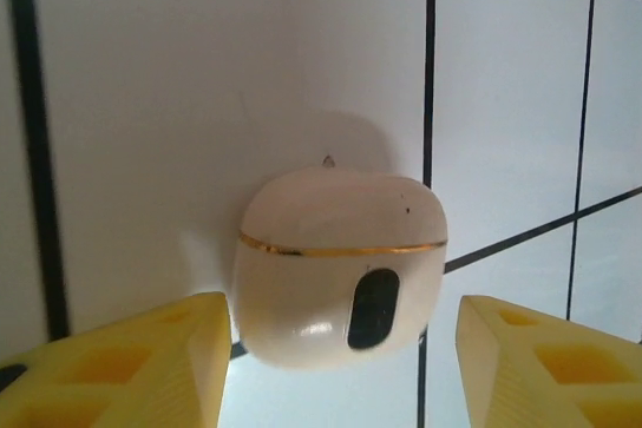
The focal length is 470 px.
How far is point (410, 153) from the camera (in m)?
0.14
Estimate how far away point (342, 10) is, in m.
0.12
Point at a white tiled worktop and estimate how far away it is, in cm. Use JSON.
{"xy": [198, 39], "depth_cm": 9.5}
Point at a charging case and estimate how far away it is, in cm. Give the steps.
Location: (339, 269)
Opposite edges: (320, 368), (356, 171)
Span in the image = sqrt((356 - 320)^2 + (368 - 171)^2) = 200 px
Actual span: about 4.3 cm
Distance from the camera = focal length * actual span / span in the image = 470 * 4.3 / 200 = 10.1 cm
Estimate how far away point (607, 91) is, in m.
0.21
